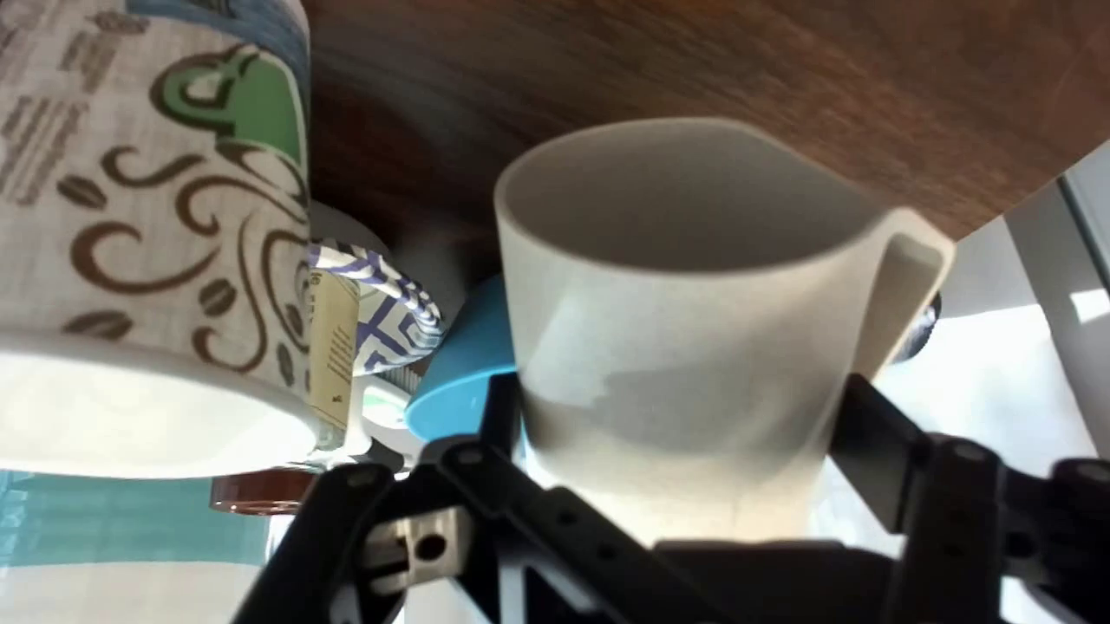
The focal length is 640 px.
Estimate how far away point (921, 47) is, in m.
0.192
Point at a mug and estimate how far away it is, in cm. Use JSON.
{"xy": [718, 282], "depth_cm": 10.9}
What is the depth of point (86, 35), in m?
0.119
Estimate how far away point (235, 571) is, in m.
0.296
